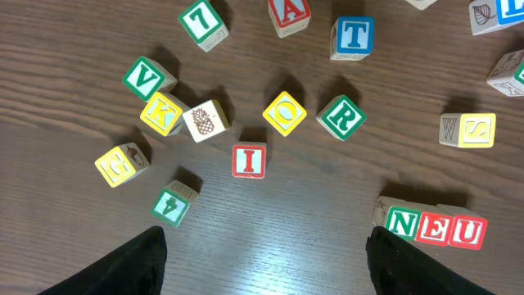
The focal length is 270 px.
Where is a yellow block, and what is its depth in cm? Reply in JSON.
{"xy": [115, 167], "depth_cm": 24.9}
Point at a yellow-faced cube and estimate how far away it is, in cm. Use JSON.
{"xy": [284, 114], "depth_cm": 23.6}
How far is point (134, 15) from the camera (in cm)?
25.9
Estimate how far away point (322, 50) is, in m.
0.256
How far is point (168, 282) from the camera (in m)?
0.296
